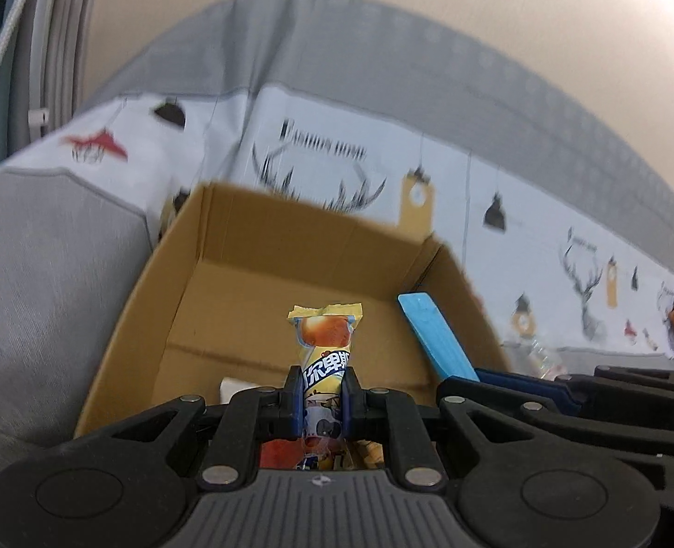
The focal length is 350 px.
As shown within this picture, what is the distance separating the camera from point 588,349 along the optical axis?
557mm

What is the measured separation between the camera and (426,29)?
0.507 m

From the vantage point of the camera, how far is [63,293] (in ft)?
0.536

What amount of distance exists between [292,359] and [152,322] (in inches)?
5.40

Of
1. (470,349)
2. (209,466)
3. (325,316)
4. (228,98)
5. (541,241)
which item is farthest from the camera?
(541,241)

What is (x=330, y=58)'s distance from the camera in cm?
46.8

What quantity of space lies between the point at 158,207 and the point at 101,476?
29.1 centimetres

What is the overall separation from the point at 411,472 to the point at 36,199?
0.276 m

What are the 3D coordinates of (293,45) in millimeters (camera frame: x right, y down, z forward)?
(-64, -354, 450)

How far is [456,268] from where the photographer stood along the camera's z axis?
35.7 centimetres

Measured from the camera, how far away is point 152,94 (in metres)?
0.413

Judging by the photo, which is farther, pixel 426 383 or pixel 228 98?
pixel 228 98

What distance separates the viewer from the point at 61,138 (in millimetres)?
241

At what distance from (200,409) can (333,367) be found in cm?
6.5

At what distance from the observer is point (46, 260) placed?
160 millimetres

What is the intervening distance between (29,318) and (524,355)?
58.4cm

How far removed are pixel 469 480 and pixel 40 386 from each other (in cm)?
19.3

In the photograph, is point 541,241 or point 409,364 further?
point 541,241

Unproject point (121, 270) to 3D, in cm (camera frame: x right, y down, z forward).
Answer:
(-15.9, -0.4, 22.2)

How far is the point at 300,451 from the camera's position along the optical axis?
11.9 centimetres

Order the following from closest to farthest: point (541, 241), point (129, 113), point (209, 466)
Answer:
point (209, 466) < point (129, 113) < point (541, 241)

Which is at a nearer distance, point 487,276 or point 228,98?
point 228,98

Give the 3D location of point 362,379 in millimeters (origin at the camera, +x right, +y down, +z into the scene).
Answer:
(25, 101, 323)
